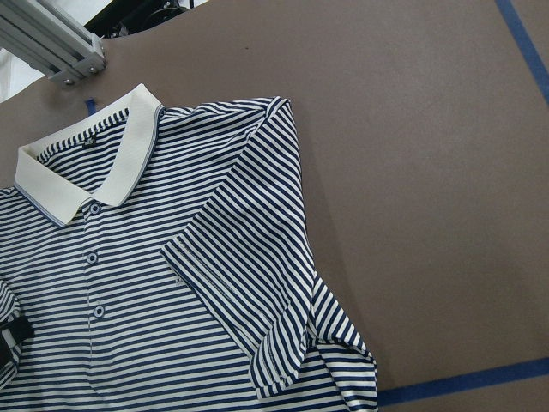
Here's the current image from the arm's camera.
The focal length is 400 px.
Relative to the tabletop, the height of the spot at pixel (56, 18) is 8 centimeters.
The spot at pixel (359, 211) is 0 centimeters above the tabletop.
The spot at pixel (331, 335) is 2 centimeters above the tabletop.
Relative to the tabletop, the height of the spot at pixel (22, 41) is 8 centimeters.
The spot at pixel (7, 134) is 0 centimeters above the tabletop.
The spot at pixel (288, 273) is 2 centimeters above the tabletop.
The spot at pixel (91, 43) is 3 centimeters above the tabletop.
